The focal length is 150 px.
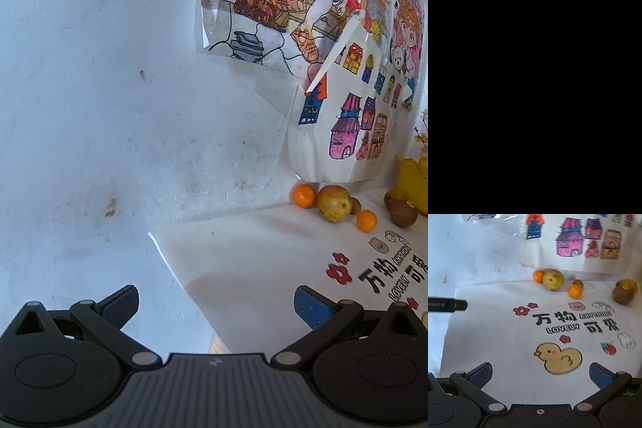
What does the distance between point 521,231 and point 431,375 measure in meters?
0.348

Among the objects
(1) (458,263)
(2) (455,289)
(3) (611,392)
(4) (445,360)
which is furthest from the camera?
(2) (455,289)

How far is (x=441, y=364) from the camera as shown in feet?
0.622

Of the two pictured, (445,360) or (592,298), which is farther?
(592,298)

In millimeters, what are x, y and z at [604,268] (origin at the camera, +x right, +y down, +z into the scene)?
(214, -166, 416)

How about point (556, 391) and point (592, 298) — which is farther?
point (592, 298)

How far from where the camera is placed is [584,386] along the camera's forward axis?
180 millimetres

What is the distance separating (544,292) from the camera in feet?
1.177

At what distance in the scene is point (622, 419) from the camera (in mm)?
41

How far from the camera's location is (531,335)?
0.249m

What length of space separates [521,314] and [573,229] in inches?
10.17

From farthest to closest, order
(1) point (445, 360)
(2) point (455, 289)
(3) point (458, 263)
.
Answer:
1. (2) point (455, 289)
2. (3) point (458, 263)
3. (1) point (445, 360)

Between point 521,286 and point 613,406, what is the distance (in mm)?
352

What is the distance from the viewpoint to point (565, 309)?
312 mm

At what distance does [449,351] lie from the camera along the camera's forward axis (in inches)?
8.24

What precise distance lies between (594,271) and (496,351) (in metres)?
0.368

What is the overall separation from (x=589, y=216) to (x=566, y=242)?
0.325ft

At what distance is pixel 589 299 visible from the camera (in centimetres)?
35.5

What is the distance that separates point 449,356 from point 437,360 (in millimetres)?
417

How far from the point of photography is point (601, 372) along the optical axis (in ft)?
0.325

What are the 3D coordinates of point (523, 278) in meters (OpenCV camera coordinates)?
(-0.031, -0.115, 0.398)

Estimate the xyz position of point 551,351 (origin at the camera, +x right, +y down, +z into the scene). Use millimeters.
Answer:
(25, 46, 225)

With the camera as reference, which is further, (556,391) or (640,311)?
(640,311)
